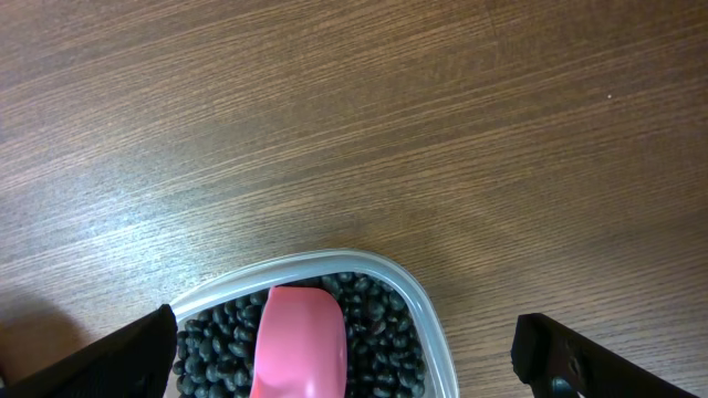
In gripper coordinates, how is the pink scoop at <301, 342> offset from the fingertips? Left by 2.3 cm / down by 6.0 cm / forward by 5.2 cm.
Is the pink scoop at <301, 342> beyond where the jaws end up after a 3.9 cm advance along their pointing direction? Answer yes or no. Yes.
